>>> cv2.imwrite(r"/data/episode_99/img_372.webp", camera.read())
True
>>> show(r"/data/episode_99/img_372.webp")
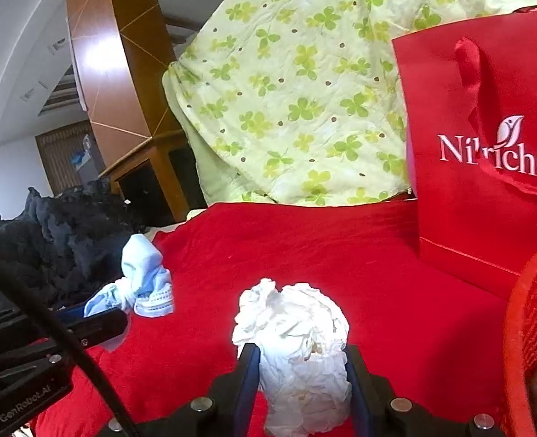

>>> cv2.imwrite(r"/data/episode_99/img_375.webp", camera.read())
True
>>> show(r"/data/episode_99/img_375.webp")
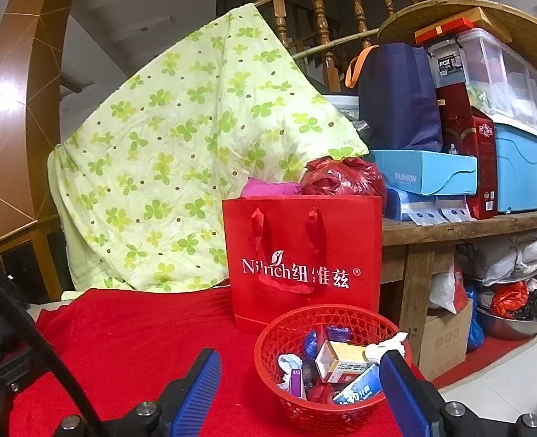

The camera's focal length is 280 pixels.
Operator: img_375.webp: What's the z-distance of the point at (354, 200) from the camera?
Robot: I'd estimate 47.3 cm.
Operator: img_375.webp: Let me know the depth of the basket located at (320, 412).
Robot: Depth: 27.3 cm.
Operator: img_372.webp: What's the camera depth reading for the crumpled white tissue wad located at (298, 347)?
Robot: The crumpled white tissue wad located at (298, 347) sits about 9.7 cm away.
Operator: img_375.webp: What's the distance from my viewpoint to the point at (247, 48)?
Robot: Approximately 116.0 cm.
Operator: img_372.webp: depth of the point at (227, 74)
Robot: Roughly 107.2 cm from the viewpoint.
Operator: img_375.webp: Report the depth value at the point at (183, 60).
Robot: The point at (183, 60) sits about 123.7 cm away.
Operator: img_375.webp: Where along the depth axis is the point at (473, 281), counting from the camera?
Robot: About 99.7 cm.
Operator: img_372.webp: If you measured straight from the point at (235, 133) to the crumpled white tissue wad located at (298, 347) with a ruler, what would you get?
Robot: roughly 106.1 cm
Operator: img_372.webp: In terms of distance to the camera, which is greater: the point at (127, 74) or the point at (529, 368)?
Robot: The point at (127, 74), by depth.
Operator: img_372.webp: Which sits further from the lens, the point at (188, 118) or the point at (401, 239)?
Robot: The point at (188, 118), I'd say.
